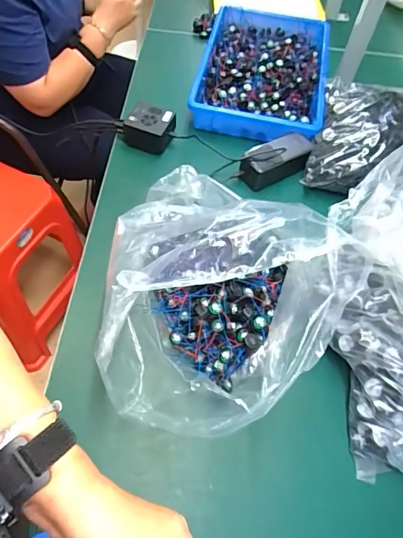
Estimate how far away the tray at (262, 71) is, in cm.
89.9
